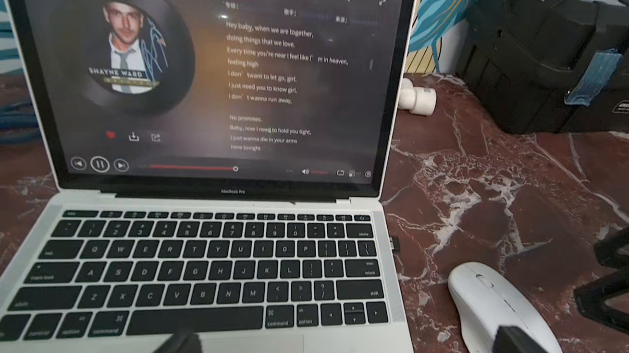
(1) To line the slim silver-grey laptop up vertically with the mouse in the picture, must the slim silver-grey laptop slide to the right?
Solution: Yes
(2) In a mirrored, selfie-style preview of this shot, which way from the mouse is the slim silver-grey laptop: right or left?
Solution: Right
(3) If y grows downward from the top of the photo, does the slim silver-grey laptop have a bigger y than the mouse?
Solution: No
